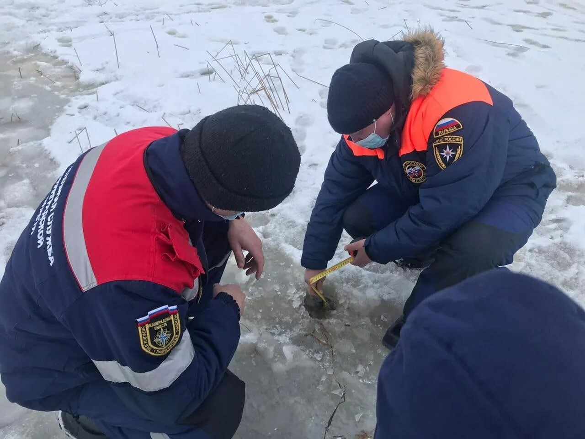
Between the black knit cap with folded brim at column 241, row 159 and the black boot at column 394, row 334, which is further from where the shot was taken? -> the black boot
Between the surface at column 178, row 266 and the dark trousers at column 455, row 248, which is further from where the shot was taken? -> the dark trousers at column 455, row 248
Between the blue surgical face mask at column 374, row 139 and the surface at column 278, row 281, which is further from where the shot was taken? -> the surface at column 278, row 281
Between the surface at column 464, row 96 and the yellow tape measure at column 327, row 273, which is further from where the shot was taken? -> the yellow tape measure at column 327, row 273
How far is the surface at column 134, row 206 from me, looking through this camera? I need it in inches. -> approx. 48.7 inches
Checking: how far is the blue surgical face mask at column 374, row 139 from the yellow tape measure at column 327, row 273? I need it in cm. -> approx. 47.5 centimetres
